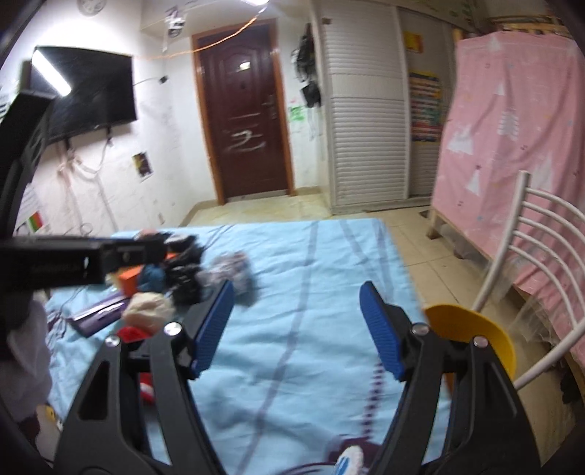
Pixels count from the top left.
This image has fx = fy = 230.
Is the spot at pixel (256, 124) more in the foreground than the yellow bin @ (472, 329)?
Nope.
From this vantage point, how far off is the spot at pixel (179, 83)?
The spot at pixel (179, 83) sits 178.8cm from the camera.
what's the real distance the table @ (311, 278) to the yellow bin @ (472, 329)
Measured in 3D, the distance from the table @ (311, 278) to the yellow bin @ (472, 329) is 31.6cm.
depth check: the spot at pixel (456, 206) beyond the table @ (311, 278)?
Yep.
How much more distant than the spot at pixel (429, 339) is the spot at pixel (378, 74)?
The spot at pixel (378, 74) is farther from the camera than the spot at pixel (429, 339) by 136.1cm.
I need the depth offset of the spot at pixel (293, 69) relative to the spot at pixel (466, 205), please.
The depth of the spot at pixel (293, 69) exceeds that of the spot at pixel (466, 205) by 79.5cm.
